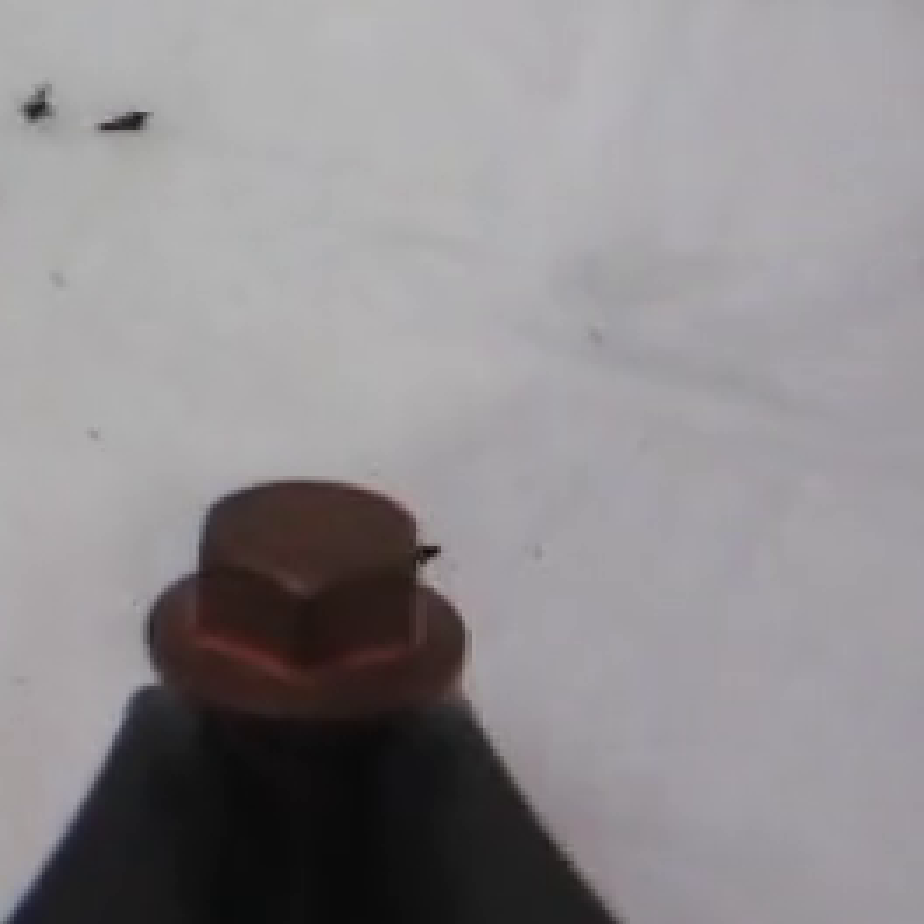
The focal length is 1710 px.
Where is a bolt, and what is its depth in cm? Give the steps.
Location: (309, 617)
Edges: (308, 481), (308, 719)
Apparent span = 719 - 481 = 238 px
Real span ~ 1.4 cm
Distance from the camera = focal length * real span / apparent span = 1710 * 1.4 / 238 = 10.1 cm
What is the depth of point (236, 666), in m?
0.101
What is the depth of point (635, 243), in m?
0.188
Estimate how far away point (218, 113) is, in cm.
18.6
